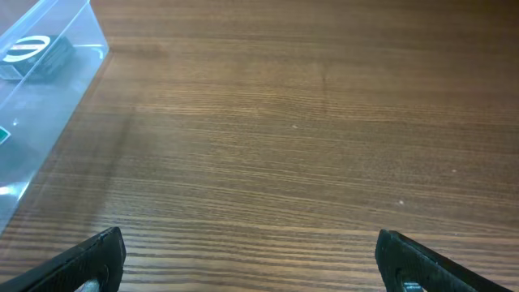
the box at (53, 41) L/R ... left
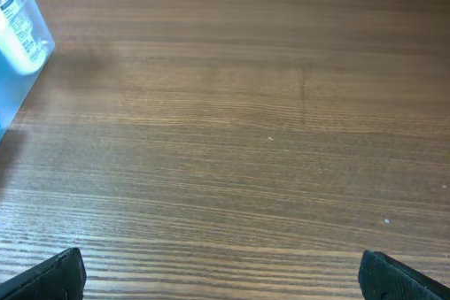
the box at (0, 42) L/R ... left
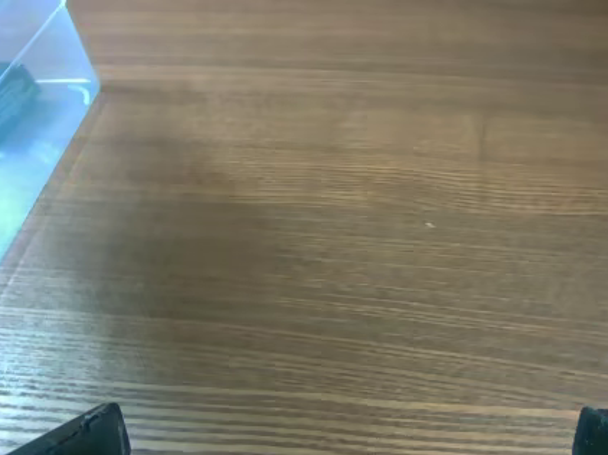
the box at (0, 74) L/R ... left
